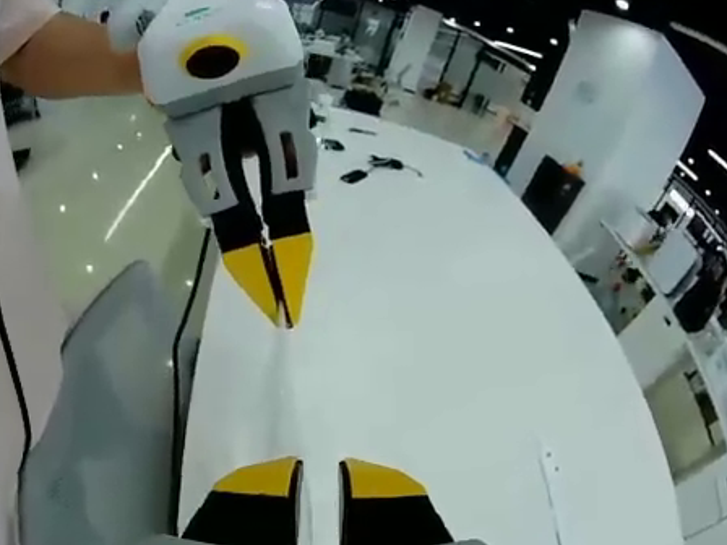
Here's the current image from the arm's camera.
Between the spot at pixel (124, 396) and the bag at (294, 398), the one that comes first in depth is the spot at pixel (124, 396).
The direct distance between the bag at (294, 398) and the spot at pixel (124, 396) works out to 0.7 ft.
From where the picture was taken, the spot at pixel (398, 93) is about 19.8 ft away.
The distance between the camera and the spot at pixel (520, 244) comes out to 3.6 ft.
